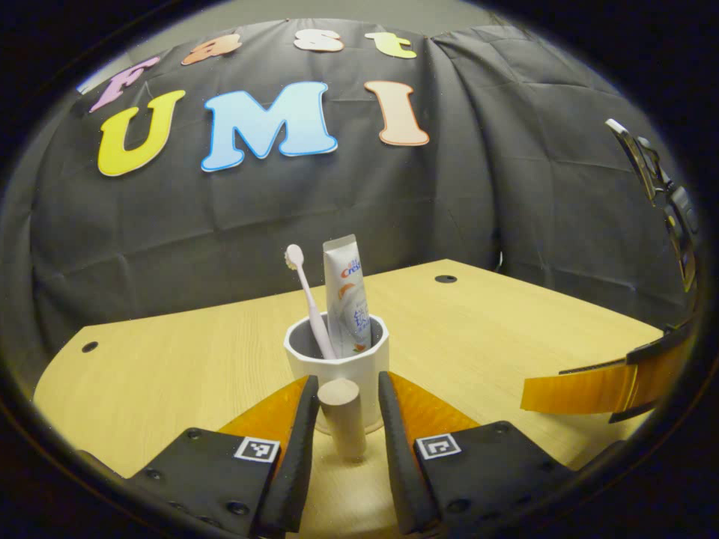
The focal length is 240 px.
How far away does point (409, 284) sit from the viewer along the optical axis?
1.949 feet

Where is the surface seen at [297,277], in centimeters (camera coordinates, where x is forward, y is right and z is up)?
(67.6, -17.9, -2.5)

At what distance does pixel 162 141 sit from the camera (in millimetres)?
453

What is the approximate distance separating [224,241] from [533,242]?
1.063 meters

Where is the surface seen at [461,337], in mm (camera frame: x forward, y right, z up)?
(337, 162, -118)

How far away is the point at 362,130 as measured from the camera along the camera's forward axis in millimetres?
680

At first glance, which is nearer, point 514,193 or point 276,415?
point 276,415

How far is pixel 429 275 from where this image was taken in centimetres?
65.8

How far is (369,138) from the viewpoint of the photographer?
695mm

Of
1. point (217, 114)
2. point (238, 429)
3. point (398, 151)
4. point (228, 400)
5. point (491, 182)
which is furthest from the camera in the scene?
point (491, 182)

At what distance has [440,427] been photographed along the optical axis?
0.077 m

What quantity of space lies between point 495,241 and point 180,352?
3.765 ft

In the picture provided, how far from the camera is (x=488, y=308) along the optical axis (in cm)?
41.7

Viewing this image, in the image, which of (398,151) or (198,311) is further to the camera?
(398,151)

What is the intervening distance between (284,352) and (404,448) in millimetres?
324

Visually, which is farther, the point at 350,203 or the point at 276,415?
the point at 350,203

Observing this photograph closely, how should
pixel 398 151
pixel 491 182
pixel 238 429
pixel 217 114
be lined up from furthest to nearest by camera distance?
pixel 491 182 → pixel 398 151 → pixel 217 114 → pixel 238 429

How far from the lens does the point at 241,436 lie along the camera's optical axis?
0.204ft

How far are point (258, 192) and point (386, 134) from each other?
0.490m

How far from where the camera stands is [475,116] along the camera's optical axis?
0.786 metres

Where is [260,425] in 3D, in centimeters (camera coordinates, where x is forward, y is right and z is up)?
(7.8, -4.2, -7.9)

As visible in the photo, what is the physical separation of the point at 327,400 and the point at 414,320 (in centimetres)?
31.2

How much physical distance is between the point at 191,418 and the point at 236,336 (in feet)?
0.724
